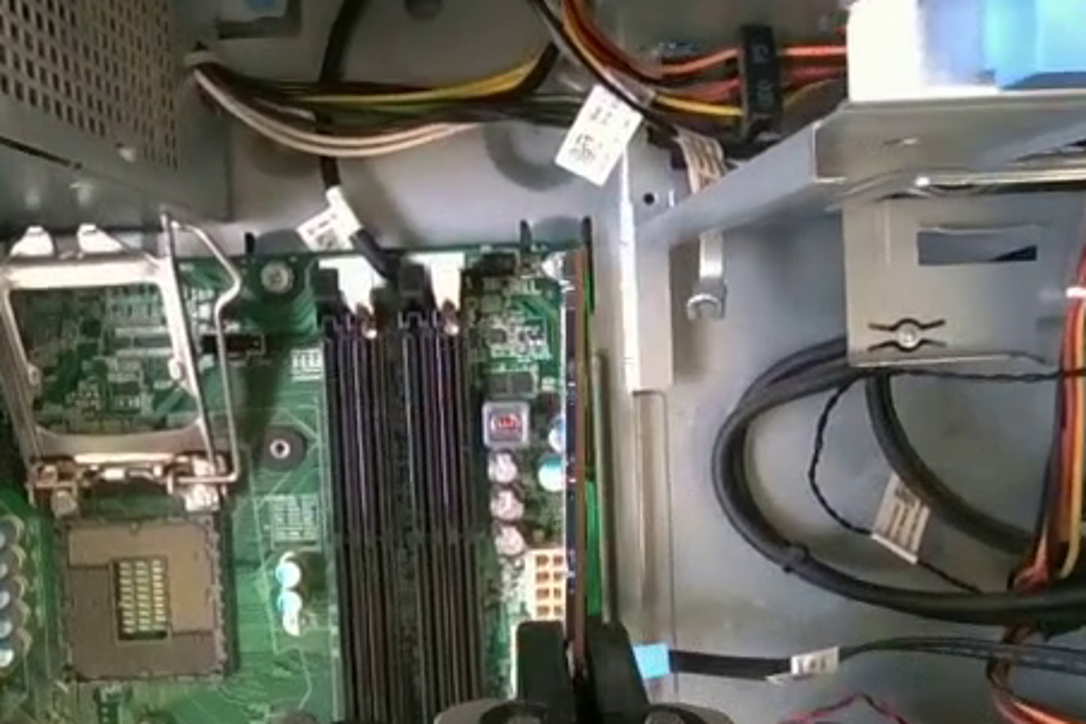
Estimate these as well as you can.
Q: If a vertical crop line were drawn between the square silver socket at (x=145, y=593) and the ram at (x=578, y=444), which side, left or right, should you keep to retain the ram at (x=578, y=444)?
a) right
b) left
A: a
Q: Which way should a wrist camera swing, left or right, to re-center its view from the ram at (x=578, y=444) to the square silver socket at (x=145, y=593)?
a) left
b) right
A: a
